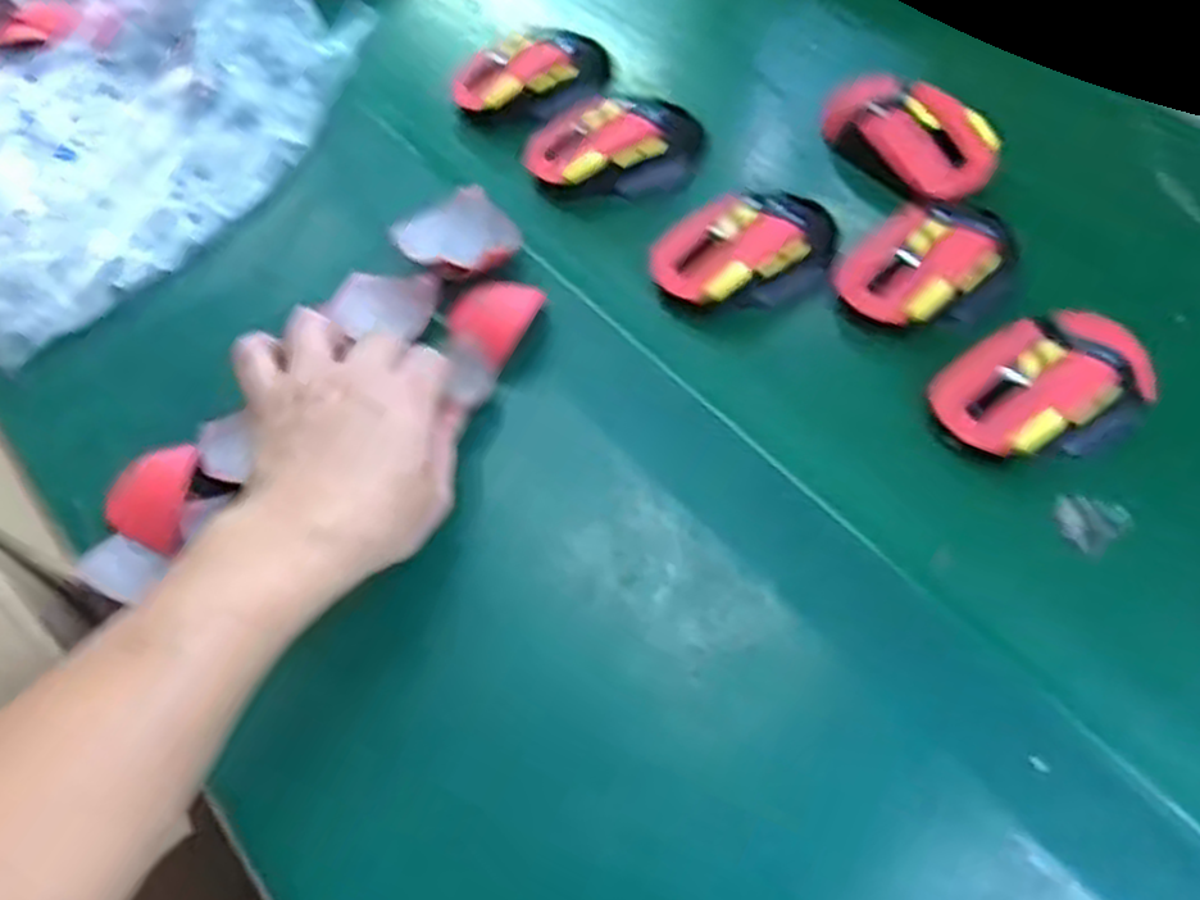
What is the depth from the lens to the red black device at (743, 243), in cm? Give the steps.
Opposite edges: (649, 253), (837, 244)
Physical span across the view ≈ 11.1 cm
Span in pixels = √((837 - 649)² + (253 - 244)²) = 188 px
Focal length ≈ 1010 px
Depth = focal length × physical span / span in pixels = 1010 × 11.1 / 188 = 59.6 cm
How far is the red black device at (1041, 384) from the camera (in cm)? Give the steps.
Opposite edges: (925, 390), (1157, 390)
Physical span across the view ≈ 11.9 cm
Span in pixels = 1157 - 925 = 232 px
Depth = focal length × physical span / span in pixels = 1010 × 11.9 / 232 = 51.8 cm
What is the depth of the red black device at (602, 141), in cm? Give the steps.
Opposite edges: (523, 152), (705, 144)
Physical span across the view ≈ 11.8 cm
Span in pixels = √((705 - 523)² + (152 - 144)²) = 182 px
Depth = focal length × physical span / span in pixels = 1010 × 11.8 / 182 = 65.5 cm
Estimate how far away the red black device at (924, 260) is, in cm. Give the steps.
Opposite edges: (834, 268), (1014, 267)
Physical span across the view ≈ 10.2 cm
Span in pixels = √((1014 - 834)² + (268 - 267)²) = 180 px
Depth = focal length × physical span / span in pixels = 1010 × 10.2 / 180 = 57.2 cm
